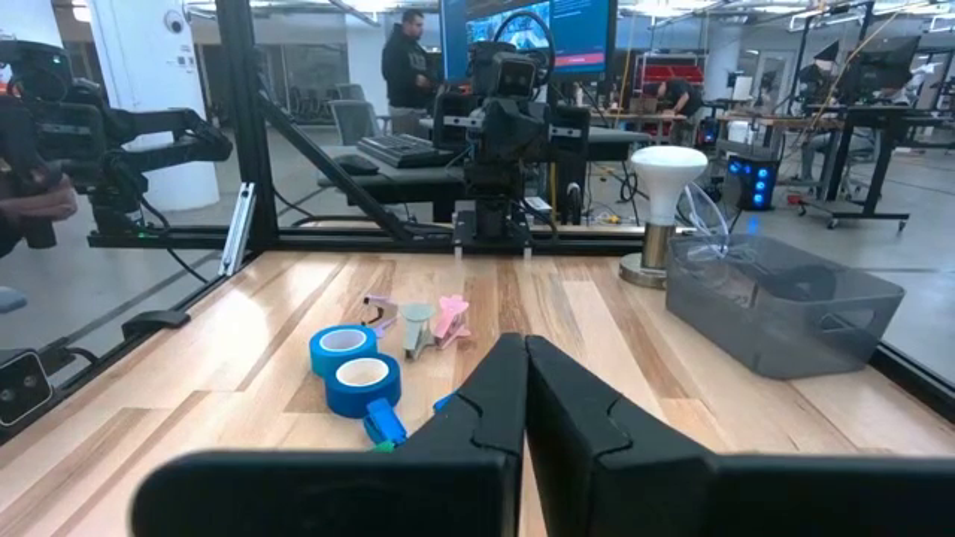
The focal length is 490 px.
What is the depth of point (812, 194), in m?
4.248
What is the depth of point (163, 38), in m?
2.895
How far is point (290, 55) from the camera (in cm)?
381.5
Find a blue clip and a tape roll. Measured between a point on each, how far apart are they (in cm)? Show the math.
Blue clip: pixel (382, 424), depth ~ 34.9 cm
Tape roll: pixel (346, 342), depth ~ 46.8 cm
Gap in the image plane ~ 7.1 cm
Depth gap = 46.8 - 34.9 = 11.9 cm
Total distance = sqrt(gap in the image plane**2 + depth gap**2) = sqrt(7.1**2 + 11.9**2) = 13.9 cm
